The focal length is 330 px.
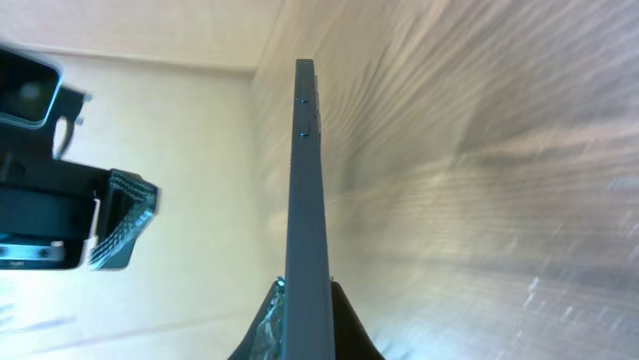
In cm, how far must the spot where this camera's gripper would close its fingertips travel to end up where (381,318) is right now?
27.5

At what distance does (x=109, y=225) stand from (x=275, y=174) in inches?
19.96

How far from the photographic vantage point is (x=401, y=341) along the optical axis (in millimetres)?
305

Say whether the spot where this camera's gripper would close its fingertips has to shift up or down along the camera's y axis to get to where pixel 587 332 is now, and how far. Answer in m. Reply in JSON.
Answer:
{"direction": "down", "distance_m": 0.042}

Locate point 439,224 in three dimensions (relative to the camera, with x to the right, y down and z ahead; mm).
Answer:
(96, 36, 253)

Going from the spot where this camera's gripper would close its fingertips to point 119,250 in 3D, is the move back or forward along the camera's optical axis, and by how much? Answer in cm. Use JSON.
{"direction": "forward", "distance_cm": 9.4}

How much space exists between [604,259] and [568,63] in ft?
0.322

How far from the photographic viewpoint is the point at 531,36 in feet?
0.589

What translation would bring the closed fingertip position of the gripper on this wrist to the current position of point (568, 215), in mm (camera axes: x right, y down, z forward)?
(131, -16, 72)

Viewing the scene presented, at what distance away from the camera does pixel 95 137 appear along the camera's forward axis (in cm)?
73.3

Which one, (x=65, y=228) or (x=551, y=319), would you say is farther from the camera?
(x=65, y=228)

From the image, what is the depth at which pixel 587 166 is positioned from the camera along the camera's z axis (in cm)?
15.7

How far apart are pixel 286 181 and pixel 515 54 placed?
0.484 metres

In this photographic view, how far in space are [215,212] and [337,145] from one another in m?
0.500

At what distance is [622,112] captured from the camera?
0.144 meters

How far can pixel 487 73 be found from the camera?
0.207 m

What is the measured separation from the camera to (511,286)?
19.8cm

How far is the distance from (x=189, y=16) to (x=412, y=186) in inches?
22.10

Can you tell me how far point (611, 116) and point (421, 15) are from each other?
0.161 metres

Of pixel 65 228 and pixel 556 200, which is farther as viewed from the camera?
pixel 65 228

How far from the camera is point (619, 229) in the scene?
14.7 cm

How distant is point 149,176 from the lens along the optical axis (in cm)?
76.4

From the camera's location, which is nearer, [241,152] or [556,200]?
[556,200]

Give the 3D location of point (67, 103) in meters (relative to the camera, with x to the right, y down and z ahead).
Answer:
(-0.166, -0.050, 0.214)

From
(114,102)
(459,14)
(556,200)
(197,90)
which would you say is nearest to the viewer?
(556,200)

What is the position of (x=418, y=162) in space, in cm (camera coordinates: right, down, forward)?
(8.6, -1.4, 27.2)

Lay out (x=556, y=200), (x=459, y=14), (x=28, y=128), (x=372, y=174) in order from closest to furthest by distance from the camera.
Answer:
(x=556, y=200) < (x=28, y=128) < (x=459, y=14) < (x=372, y=174)
